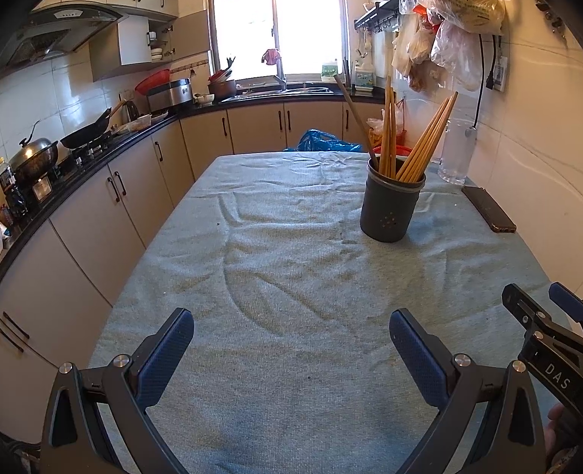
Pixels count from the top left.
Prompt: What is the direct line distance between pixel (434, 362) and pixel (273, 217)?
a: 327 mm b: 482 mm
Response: a

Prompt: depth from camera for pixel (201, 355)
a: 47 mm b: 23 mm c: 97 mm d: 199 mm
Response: d

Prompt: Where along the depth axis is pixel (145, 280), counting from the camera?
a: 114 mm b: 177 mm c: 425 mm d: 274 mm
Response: d

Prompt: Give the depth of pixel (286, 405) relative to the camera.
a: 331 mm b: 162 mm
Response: b

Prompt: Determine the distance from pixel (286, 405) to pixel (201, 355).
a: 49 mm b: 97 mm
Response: b

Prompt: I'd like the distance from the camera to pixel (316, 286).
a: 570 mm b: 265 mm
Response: b

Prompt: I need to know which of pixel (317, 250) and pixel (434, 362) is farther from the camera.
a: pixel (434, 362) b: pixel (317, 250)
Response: b

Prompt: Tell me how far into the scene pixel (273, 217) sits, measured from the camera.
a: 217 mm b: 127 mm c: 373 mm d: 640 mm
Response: c

